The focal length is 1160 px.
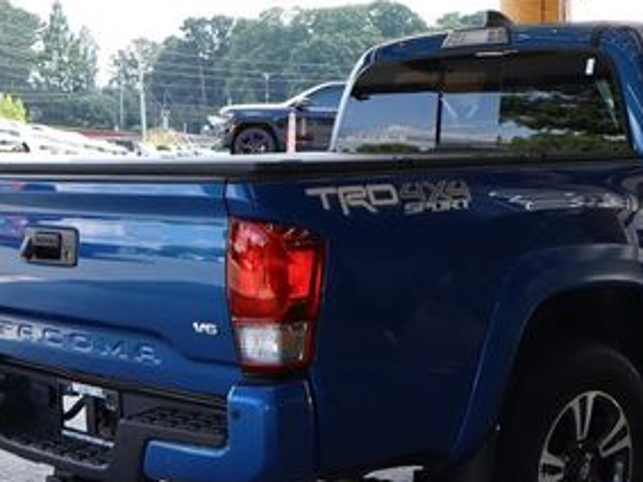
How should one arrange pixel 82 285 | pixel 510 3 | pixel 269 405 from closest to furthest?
pixel 269 405
pixel 82 285
pixel 510 3

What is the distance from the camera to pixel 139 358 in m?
3.28

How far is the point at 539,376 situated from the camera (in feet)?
11.5

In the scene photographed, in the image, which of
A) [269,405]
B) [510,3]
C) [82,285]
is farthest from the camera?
[510,3]

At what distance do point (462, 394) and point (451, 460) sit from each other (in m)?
0.21

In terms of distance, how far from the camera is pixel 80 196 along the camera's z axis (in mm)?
3391

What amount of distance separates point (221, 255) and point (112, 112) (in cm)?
4947

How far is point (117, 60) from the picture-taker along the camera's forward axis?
51679 millimetres

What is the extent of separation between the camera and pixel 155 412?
3.24 m

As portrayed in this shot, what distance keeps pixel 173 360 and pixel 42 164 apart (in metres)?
0.85

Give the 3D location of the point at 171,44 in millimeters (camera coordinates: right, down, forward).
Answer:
(-5596, -7410, 44759)

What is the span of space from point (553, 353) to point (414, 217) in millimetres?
796

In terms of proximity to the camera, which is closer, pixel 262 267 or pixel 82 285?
pixel 262 267

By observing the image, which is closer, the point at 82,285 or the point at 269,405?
the point at 269,405

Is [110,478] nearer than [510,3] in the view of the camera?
Yes

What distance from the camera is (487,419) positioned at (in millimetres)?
3318

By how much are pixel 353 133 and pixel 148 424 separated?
2.24 m

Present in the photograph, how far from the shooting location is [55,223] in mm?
3487

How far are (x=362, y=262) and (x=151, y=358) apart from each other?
68 cm

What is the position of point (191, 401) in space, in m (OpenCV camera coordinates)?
(-0.34, 0.43, 3.18)

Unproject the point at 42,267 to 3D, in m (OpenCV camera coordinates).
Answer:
(-0.82, 0.08, 3.56)

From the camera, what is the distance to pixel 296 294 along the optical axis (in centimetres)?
289

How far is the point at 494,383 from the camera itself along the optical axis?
3.31 m
